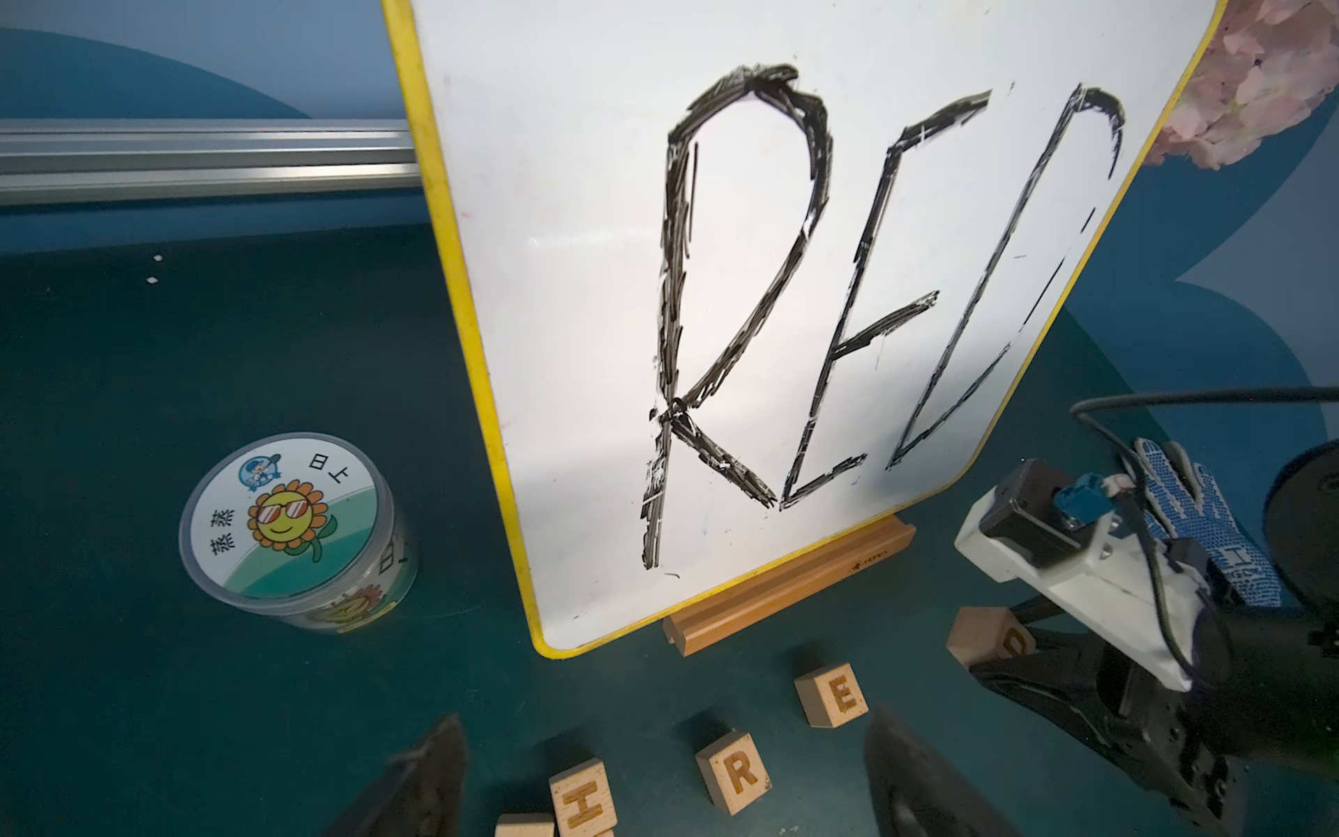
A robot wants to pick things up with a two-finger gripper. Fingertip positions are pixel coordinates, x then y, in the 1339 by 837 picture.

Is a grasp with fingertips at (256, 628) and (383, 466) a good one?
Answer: Yes

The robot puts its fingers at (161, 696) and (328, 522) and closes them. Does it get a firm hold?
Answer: No

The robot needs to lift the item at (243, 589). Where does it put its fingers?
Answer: [[234, 615], [382, 467]]

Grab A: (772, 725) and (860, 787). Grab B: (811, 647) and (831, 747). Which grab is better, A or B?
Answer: B

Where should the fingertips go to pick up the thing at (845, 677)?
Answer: [[808, 653], [838, 737]]

